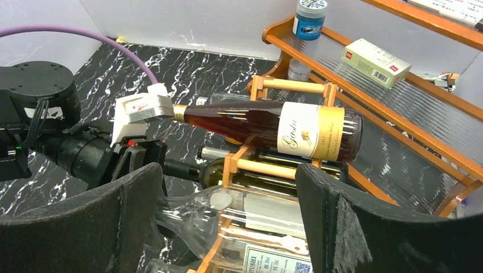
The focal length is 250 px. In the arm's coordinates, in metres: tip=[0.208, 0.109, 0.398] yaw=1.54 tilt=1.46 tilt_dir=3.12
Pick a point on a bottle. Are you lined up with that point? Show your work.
Bottle: at (311, 131)
Where the gripper would land if lowered straight down: (251, 224)
Error right in the picture ≈ 0.081 m
Error up in the picture ≈ 0.116 m
Picture right, in the arm's axes = (cos(yaw), sin(yaw)) = (cos(1.54), sin(1.54)) = (0.031, 1.000)
Picture up, in the arm's axes = (-sin(yaw), cos(yaw)) = (-1.000, 0.031)
Move = error right × picture right + error up × picture up = 0.081 × (0.031, 1.000) + 0.116 × (-1.000, 0.031) = (-0.113, 0.085) m
Target = tip + move = (0.208, 0.109) + (-0.113, 0.085) = (0.095, 0.194) m
Length of the move = √((-0.113)² + 0.085²) = 0.141 m
Lined up (within 0.02 m)? 0.141 ≥ 0.02, so no
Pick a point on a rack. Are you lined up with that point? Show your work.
Rack: at (384, 105)
Where the gripper would land if lowered straight down: (251, 224)
Error right in the picture ≈ 0.231 m
Error up in the picture ≈ 0.211 m
Picture right, in the arm's axes = (cos(yaw), sin(yaw)) = (cos(1.54), sin(1.54)) = (0.031, 1.000)
Picture up, in the arm's axes = (-sin(yaw), cos(yaw)) = (-1.000, 0.031)
Move = error right × picture right + error up × picture up = 0.231 × (0.031, 1.000) + 0.211 × (-1.000, 0.031) = (-0.204, 0.238) m
Target = tip + move = (0.208, 0.109) + (-0.204, 0.238) = (0.004, 0.347) m
Length of the move = √((-0.204)² + 0.238²) = 0.313 m
Lined up (within 0.02 m)? 0.313 ≥ 0.02, so no
